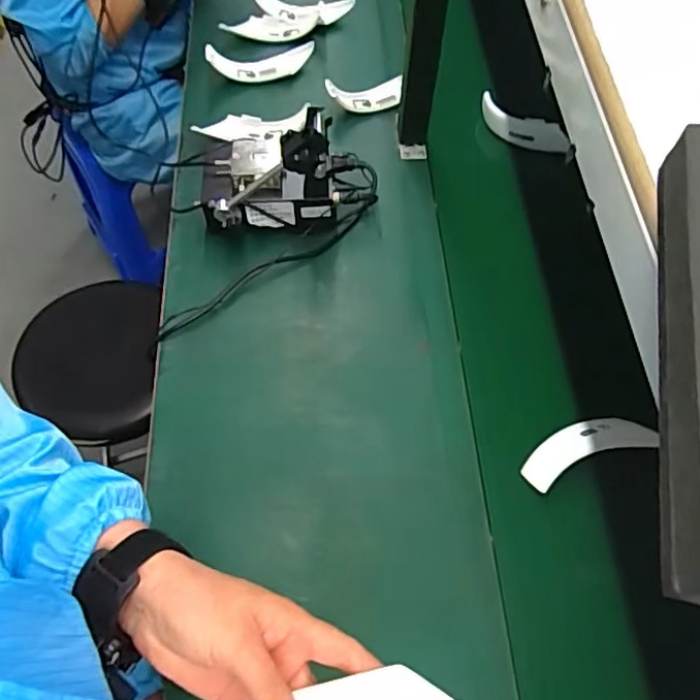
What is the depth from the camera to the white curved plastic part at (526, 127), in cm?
95.4
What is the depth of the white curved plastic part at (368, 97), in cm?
96.4
